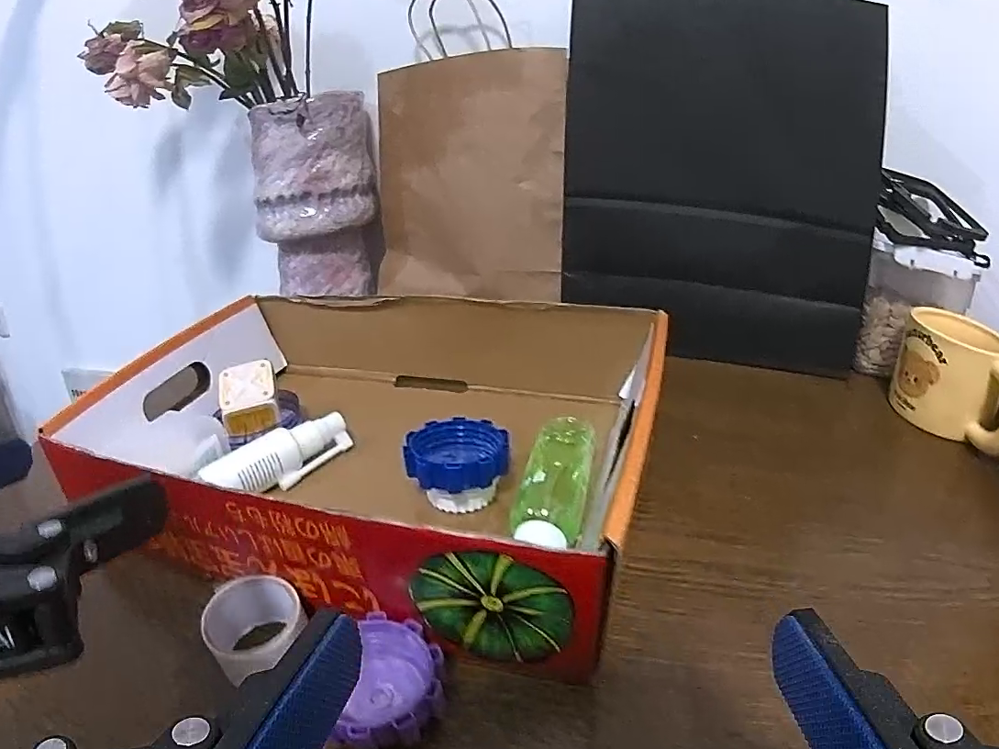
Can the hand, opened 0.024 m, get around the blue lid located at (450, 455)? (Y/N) N
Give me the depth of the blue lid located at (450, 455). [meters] 0.273 m
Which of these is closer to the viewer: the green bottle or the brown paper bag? The green bottle
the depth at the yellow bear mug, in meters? 0.332 m
